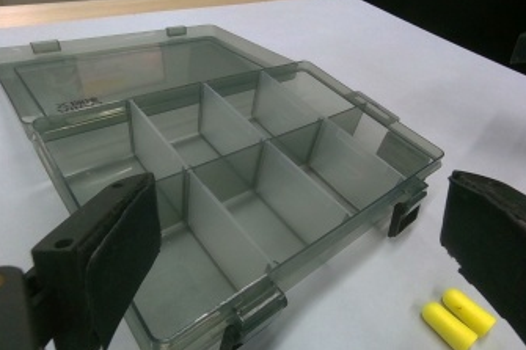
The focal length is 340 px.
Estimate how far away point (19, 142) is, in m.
0.21
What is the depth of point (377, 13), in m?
0.55
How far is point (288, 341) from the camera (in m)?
0.15
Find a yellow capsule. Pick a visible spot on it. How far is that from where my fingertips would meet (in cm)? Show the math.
Where the fingertips would meet: pixel (296, 190), depth: about 11.4 cm
Yellow capsule: pixel (459, 336), depth: about 15.9 cm
Ahead = object depth - fingertip depth = 15.9 - 11.4 = 4.5 cm
Right of the fingertips: about 8.1 cm
Down from the fingertips: about 7.2 cm
Distance = sqrt(ahead^2 + right^2 + down^2) = sqrt(4.5^2 + 8.1^2 + 7.2^2) = 11.7 cm
